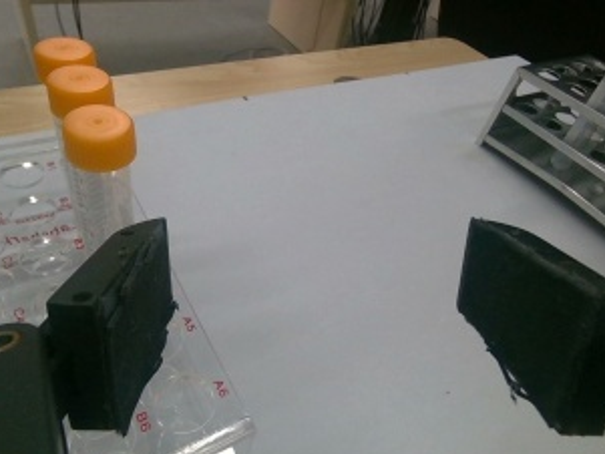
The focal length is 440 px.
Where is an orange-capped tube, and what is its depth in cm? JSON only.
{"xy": [97, 129], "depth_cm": 13.0}
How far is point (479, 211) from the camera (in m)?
0.328
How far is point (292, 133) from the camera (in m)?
0.360
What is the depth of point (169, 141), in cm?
32.9
